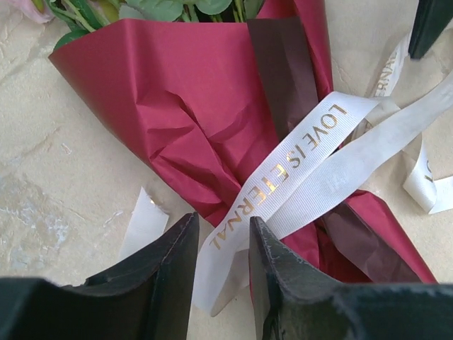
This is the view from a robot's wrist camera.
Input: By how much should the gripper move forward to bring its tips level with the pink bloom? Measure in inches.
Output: approximately 6.4 in
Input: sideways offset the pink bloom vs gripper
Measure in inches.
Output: left 5.9 in
